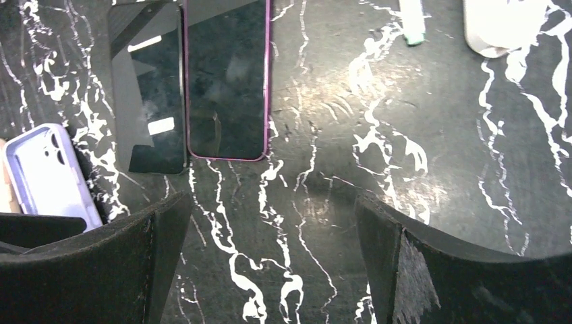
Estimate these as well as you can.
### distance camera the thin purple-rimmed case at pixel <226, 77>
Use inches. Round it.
9 in

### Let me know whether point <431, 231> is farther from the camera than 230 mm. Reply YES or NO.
NO

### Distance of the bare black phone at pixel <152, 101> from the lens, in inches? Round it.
10 in

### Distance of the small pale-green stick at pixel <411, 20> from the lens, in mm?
206 mm

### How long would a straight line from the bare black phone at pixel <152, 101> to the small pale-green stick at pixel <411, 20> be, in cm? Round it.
22 cm

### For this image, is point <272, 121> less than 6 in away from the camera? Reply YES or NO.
NO

